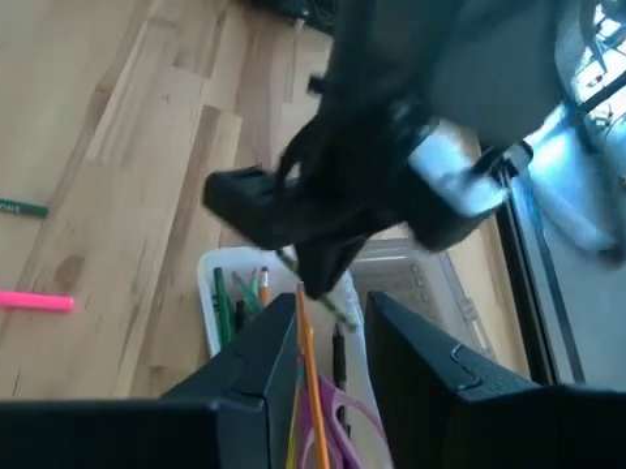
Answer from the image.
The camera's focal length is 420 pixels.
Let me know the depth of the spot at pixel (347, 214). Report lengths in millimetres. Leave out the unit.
216

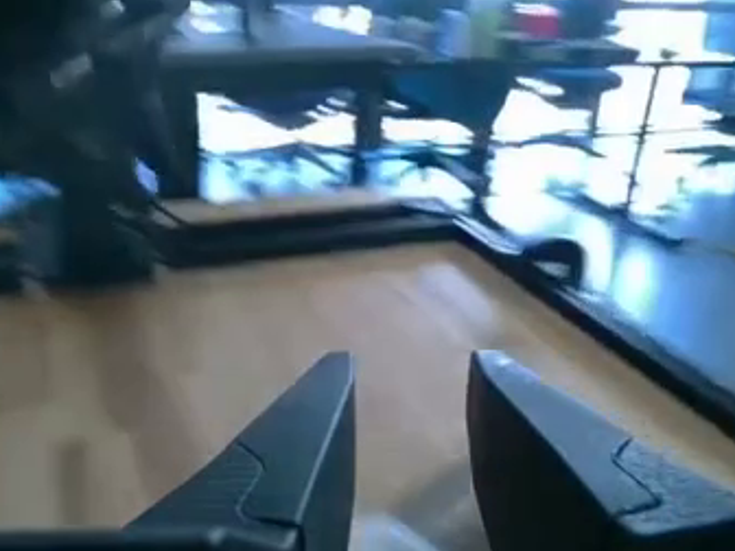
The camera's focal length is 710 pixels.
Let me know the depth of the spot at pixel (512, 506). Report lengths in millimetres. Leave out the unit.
83

